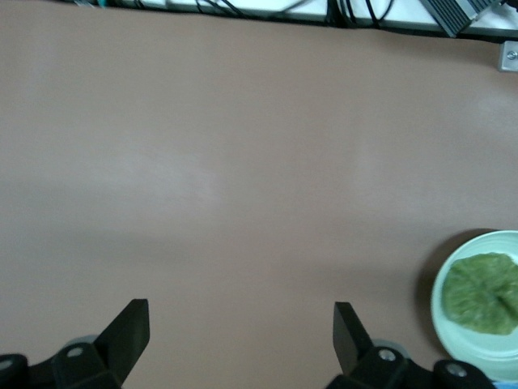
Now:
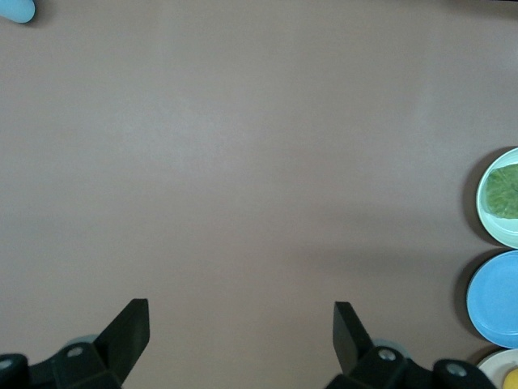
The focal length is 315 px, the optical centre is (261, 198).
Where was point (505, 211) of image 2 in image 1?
[475, 322]
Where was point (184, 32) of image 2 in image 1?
[51, 72]
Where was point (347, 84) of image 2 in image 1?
[255, 141]
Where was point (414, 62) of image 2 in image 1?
[344, 114]
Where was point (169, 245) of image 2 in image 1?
[17, 348]
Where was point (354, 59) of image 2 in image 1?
[265, 109]
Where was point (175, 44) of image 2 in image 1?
[40, 88]
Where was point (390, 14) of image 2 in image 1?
[311, 53]
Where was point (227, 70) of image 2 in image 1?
[102, 120]
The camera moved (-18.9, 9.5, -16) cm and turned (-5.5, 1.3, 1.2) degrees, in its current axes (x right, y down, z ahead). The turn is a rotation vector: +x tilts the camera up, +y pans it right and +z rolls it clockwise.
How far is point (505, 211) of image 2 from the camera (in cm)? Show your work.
Same point in image 1: (475, 322)
Lens distortion: small
With the camera's turn undone = (475, 322) rotated by (5.5, -1.3, -1.2) degrees = (460, 283)
Shift in y = 283 - 211 = 72 px
Pixels from centre = 283 - 198 = 85 px
Depth = (focal length * move down - pixels from centre * move ahead) / shift = (315 * 9.5 - 85 * (-16)) / 72 = (2992.5 - (-1360)) / 72 = 4352.5 / 72 = 60.5 cm
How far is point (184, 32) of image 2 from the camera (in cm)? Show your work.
Same point in image 1: (51, 72)
Lens distortion: small
With the camera's turn undone = (51, 72) rotated by (5.5, -1.3, -1.2) degrees = (28, 38)
Shift in x = 28 - 184 = -156 px
Pixels from centre = 28 - 261 = -233 px
Depth = (focal length * move right - pixels from centre * move ahead) / shift = (315 * (-18.9) - (-233) * (-16)) / (-156) = (-5953.5 - 3728) / (-156) = -9681.5 / (-156) = 62.1 cm
